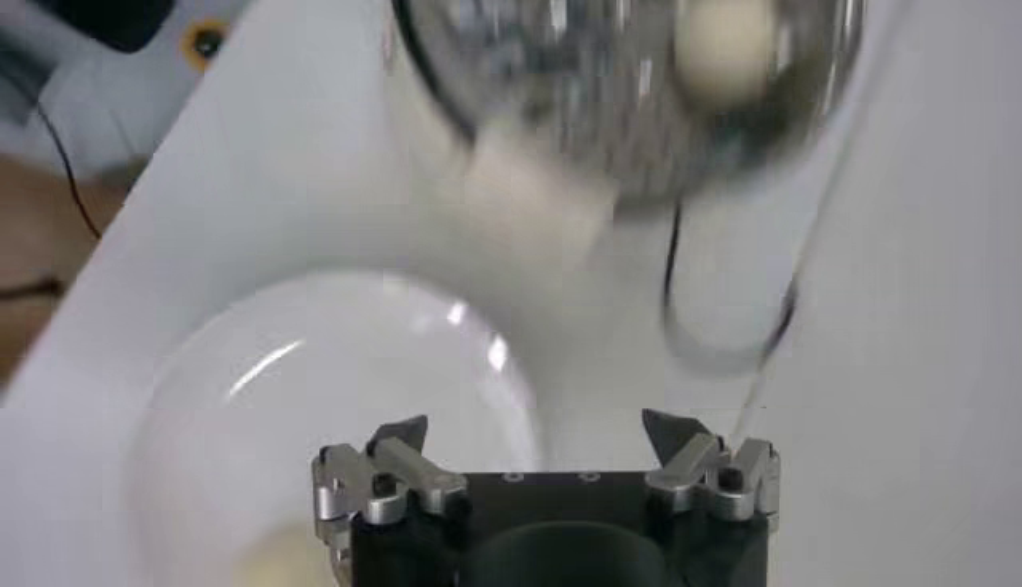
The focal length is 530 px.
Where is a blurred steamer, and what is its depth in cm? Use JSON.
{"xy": [621, 94], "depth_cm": 35.9}
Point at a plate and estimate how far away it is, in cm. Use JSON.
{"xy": [321, 399], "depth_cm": 42.6}
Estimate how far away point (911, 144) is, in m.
0.551
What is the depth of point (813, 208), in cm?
60.0
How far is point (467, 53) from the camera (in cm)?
32.6
